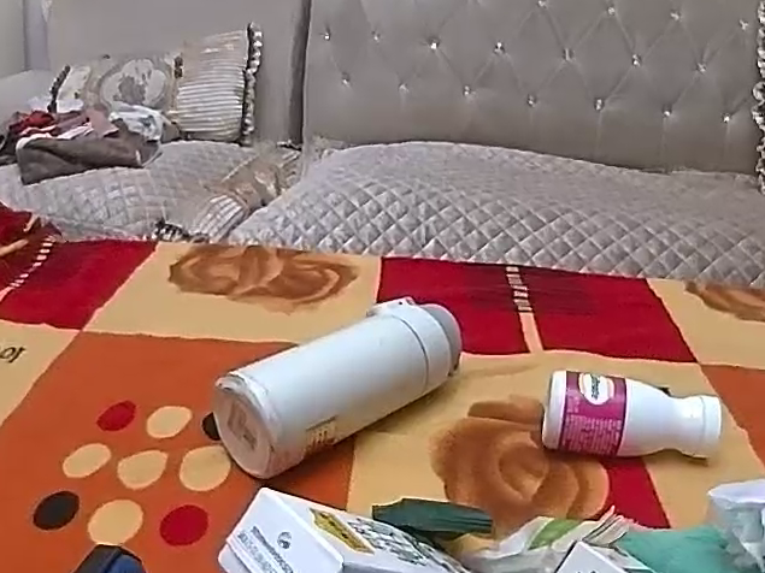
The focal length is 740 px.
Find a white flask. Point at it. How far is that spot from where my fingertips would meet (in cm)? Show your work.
Where the fingertips would meet: pixel (458, 548), depth: about 13.1 cm
White flask: pixel (319, 391), depth: about 42.2 cm
Forward = object depth - fingertip depth = 42.2 - 13.1 = 29.1 cm
Right of the fingertips: about -8.0 cm
Down from the fingertips: about -1.4 cm
Total distance = sqrt(forward^2 + right^2 + down^2) = sqrt(29.1^2 + (-8.0)^2 + (-1.4)^2) = 30.2 cm
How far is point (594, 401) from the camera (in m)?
0.44
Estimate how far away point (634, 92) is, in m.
1.62
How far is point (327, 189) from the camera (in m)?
1.34
